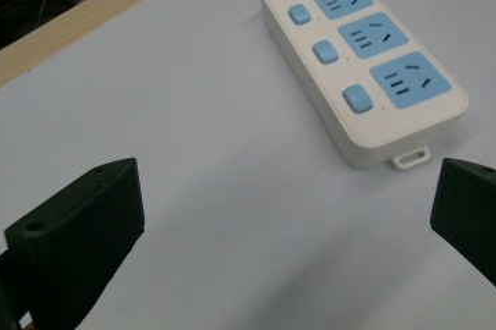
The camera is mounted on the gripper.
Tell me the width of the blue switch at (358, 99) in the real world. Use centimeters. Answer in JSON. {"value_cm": 1.3}
